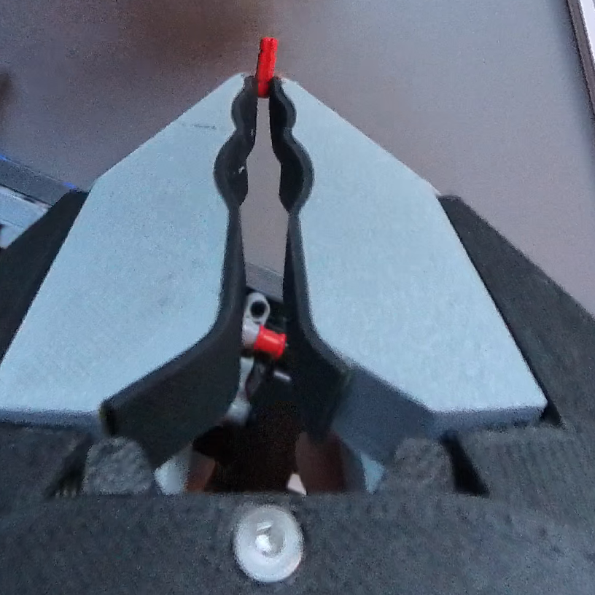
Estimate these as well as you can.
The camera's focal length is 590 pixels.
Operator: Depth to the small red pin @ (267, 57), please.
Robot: 13.7 cm, roughly.
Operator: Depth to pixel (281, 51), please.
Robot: 19.0 cm, roughly.
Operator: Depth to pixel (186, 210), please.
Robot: 9.1 cm, roughly.
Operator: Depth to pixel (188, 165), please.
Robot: 9.9 cm, roughly.
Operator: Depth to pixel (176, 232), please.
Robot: 8.7 cm, roughly.
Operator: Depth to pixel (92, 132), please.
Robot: 18.6 cm, roughly.
